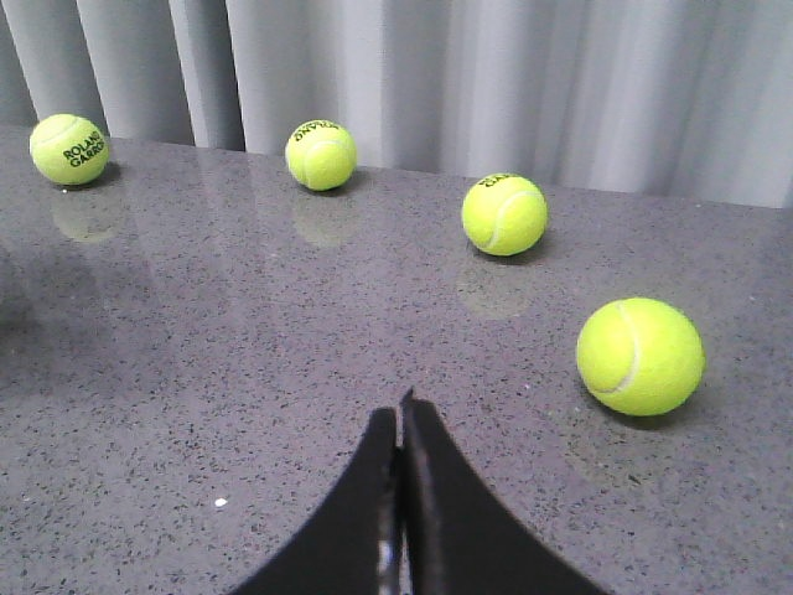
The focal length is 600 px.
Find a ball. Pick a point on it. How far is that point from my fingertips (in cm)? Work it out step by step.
Where the fingertips would meet: pixel (405, 449), depth: about 11.7 cm
Ball: pixel (639, 352), depth: about 32.2 cm
Ahead = object depth - fingertip depth = 32.2 - 11.7 = 20.5 cm
Right of the fingertips: about 12.5 cm
Down from the fingertips: about 0.4 cm
Distance = sqrt(ahead^2 + right^2 + down^2) = sqrt(20.5^2 + 12.5^2 + 0.4^2) = 24.0 cm
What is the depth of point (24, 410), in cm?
35.3
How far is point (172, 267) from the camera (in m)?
0.486
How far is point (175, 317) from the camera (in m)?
0.428
